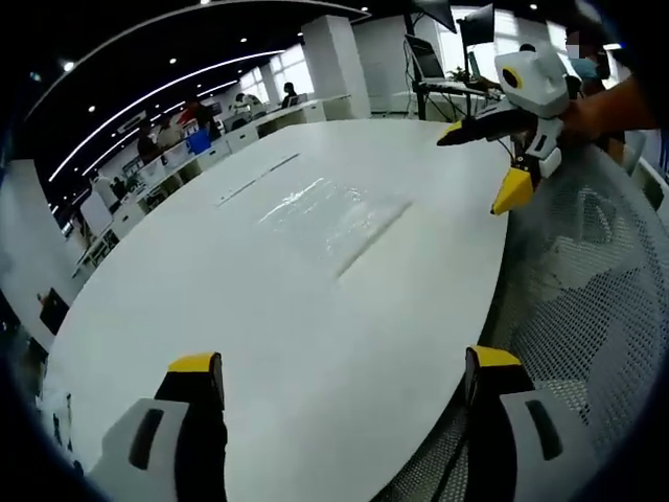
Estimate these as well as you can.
Which of these is closer to the viewer: the spot at [226, 238] or the spot at [237, 270]?
1: the spot at [237, 270]
2: the spot at [226, 238]
1

Let me know whether the spot at [349, 378] is farther from the camera than 10 inches.
1: Yes
2: No
2

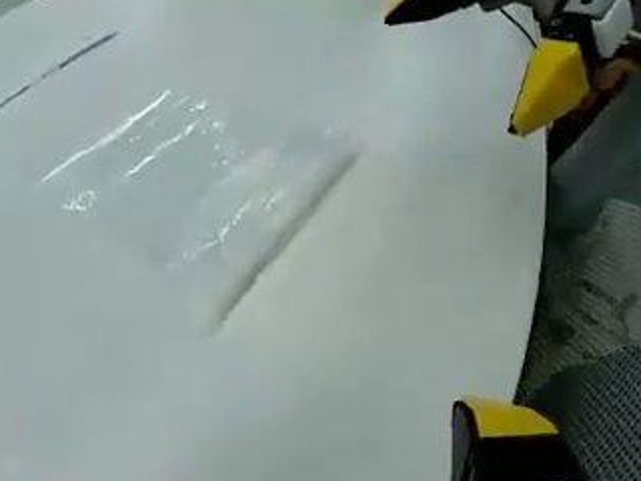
Which of these is closer to the viewer: the spot at [285, 145] or the spot at [477, 265]?
1: the spot at [285, 145]
2: the spot at [477, 265]
2

Let me know whether the spot at [551, 79] is farther from the camera than 4 inches.
1: No
2: Yes
2

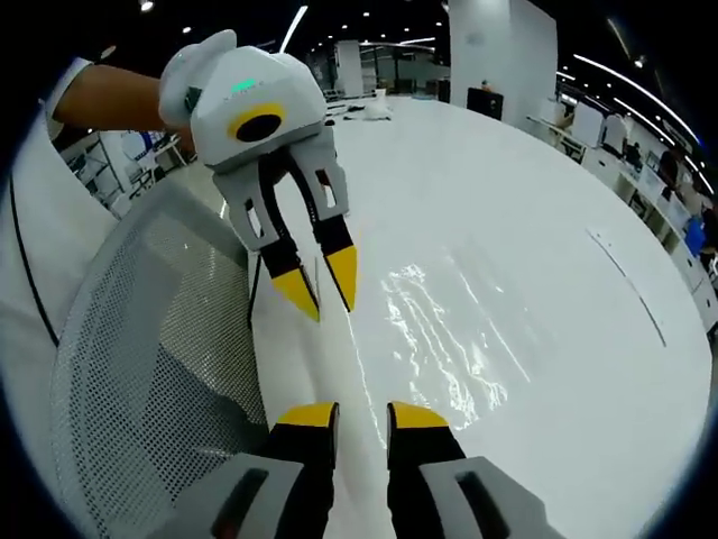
Which of these is closer to the viewer: the spot at [434, 263] or the spot at [531, 340]?
1: the spot at [531, 340]
2: the spot at [434, 263]
1

Let me know whether the spot at [454, 199] is farther from the camera than 6.4 inches.
1: Yes
2: No
1

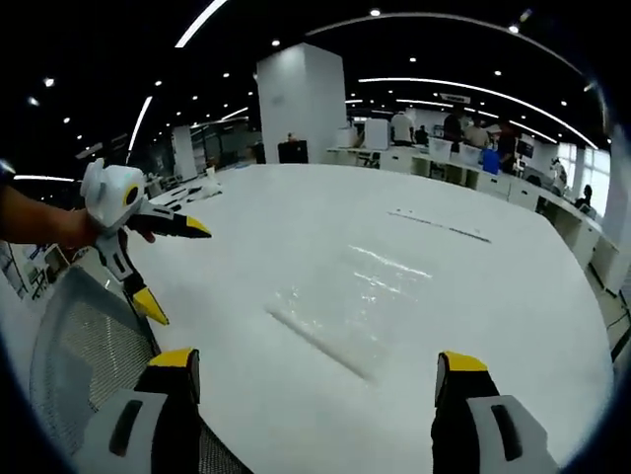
Which of these is closer to the viewer: the spot at [416, 408] or the spot at [330, 274]?
1: the spot at [416, 408]
2: the spot at [330, 274]
1

Let me know whether the spot at [262, 161] is farther from the camera than 60 inches.
1: No
2: Yes
2

